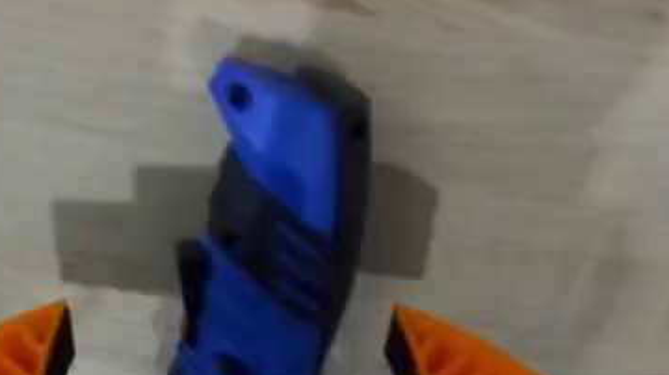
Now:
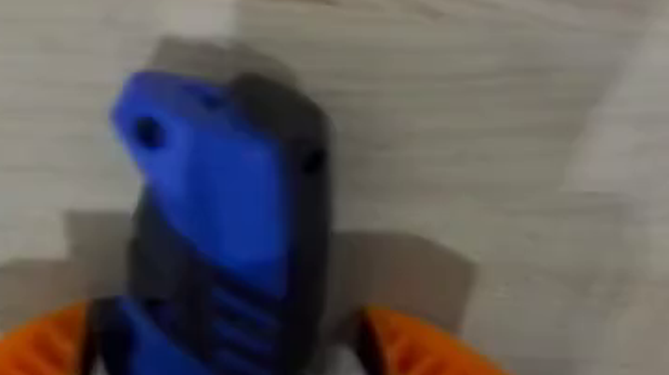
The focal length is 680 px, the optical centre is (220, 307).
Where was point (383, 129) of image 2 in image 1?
[411, 119]
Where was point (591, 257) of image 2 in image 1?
[579, 239]
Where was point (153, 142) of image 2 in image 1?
[240, 104]
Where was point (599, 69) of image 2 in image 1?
[583, 80]
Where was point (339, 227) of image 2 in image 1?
[371, 199]
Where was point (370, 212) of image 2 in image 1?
[397, 188]
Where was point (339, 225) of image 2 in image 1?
[371, 198]
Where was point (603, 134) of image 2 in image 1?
[587, 133]
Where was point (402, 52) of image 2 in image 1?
[428, 58]
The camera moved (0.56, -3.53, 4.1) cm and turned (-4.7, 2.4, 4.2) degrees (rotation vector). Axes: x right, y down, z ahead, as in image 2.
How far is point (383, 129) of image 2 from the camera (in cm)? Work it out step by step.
Match in image 1: (411, 119)
Lens distortion: small
Without the rotation = (411, 119) rotated by (4.7, -2.4, -4.2) degrees = (369, 47)
Parallax in y = 47 - 129 = -82 px
Pixels from centre = 47 - 307 = -260 px
Depth = (focal length * move down - pixels from centre * move ahead) / parallax = (680 * (-3.53) - (-260) * 4.1) / (-82) = (-2400.4 - (-1066)) / (-82) = -1334.4 / (-82) = 16.3 cm
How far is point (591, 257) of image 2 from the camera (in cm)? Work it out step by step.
Match in image 1: (579, 239)
Lens distortion: small
Without the rotation = (579, 239) rotated by (4.7, -2.4, -4.2) degrees = (540, 159)
Parallax in y = 159 - 257 = -98 px
Pixels from centre = 159 - 307 = -148 px
Depth = (focal length * move down - pixels from centre * move ahead) / parallax = (680 * (-3.53) - (-148) * 4.1) / (-98) = (-2400.4 - (-606.8)) / (-98) = -1793.6 / (-98) = 18.3 cm
